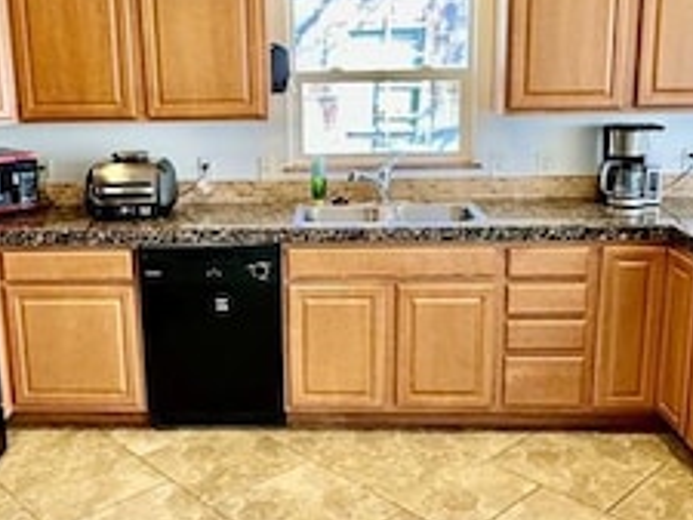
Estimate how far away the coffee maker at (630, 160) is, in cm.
324.4
